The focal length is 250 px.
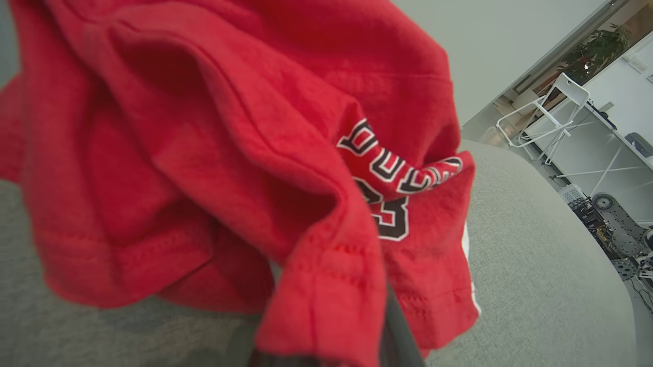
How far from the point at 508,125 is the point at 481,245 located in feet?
11.67

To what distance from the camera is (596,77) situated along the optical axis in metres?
2.49

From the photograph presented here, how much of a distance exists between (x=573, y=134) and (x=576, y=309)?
3422mm

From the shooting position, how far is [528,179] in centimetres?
54.7

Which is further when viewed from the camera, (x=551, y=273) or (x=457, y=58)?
(x=457, y=58)

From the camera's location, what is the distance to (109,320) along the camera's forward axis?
3.84 inches

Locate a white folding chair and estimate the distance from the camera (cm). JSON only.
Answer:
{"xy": [550, 111], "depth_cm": 260.2}

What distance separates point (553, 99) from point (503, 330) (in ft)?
11.10

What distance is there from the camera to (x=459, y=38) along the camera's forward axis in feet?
2.04

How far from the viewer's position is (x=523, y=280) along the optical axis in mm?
269

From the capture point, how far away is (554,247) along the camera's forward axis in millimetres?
380

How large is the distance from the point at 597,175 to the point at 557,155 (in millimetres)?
411

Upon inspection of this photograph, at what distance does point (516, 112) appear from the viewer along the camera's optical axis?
294.5 cm

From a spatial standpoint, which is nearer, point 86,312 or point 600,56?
point 86,312

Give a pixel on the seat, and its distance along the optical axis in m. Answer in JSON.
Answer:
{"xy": [535, 265], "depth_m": 0.306}

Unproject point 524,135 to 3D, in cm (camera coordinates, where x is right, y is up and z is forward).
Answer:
(234.2, 55.9, 290.1)

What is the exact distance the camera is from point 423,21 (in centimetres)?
53.0

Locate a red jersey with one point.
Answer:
(229,153)

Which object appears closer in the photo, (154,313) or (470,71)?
(154,313)

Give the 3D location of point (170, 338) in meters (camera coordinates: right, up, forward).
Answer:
(-0.066, -0.066, 0.102)
